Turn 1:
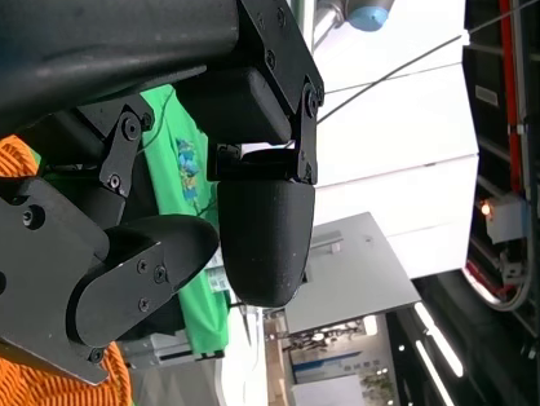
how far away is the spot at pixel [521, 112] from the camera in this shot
approximately 12.0 feet
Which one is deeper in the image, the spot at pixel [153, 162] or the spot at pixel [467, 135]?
the spot at pixel [467, 135]
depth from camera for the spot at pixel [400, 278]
approximately 4.6 feet
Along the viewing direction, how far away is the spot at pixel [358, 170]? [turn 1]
approximately 6.7 feet
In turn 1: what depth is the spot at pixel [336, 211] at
approximately 7.0 feet
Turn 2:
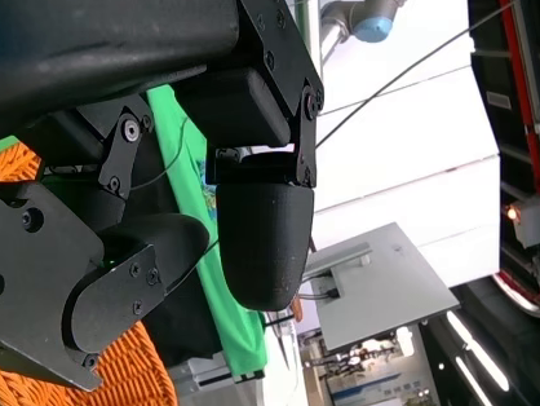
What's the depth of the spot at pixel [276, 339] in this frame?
approximately 4.8 feet
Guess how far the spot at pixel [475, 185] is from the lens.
approximately 6.8 feet
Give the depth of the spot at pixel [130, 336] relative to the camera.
approximately 1.5 feet
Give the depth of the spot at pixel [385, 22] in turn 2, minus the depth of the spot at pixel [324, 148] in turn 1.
-1.5 feet
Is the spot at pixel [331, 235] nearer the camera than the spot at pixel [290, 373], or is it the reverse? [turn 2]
the spot at pixel [290, 373]
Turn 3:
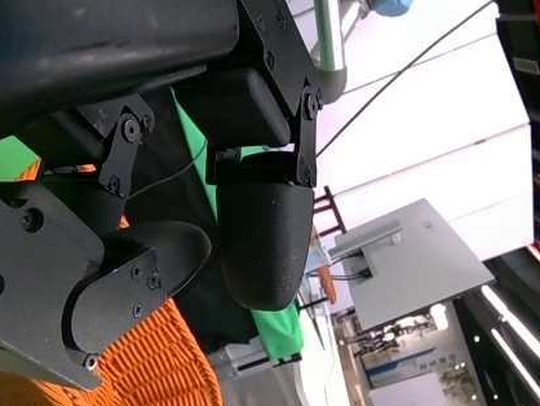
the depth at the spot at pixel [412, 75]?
approximately 6.4 feet
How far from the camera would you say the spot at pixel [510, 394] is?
approximately 16.2 feet
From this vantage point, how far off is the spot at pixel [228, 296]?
approximately 3.1 feet
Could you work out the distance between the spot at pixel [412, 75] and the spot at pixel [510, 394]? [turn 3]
approximately 13.6 feet
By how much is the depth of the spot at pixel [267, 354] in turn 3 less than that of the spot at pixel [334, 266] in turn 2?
1.8 feet
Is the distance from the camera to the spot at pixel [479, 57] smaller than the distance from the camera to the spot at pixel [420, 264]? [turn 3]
no
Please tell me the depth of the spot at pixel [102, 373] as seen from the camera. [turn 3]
approximately 1.5 feet
